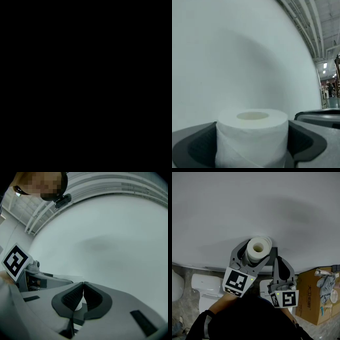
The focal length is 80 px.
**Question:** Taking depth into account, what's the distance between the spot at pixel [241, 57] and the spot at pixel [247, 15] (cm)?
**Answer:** About 20.4 cm

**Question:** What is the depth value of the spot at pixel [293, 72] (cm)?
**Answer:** About 41.7 cm

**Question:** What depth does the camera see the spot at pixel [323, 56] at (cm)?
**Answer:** About 239.4 cm

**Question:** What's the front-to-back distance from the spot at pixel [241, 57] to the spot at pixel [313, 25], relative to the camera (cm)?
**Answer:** About 99.9 cm

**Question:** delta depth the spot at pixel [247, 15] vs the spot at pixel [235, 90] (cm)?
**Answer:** About 9.0 cm

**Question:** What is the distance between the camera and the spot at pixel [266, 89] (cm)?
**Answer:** About 21.7 cm

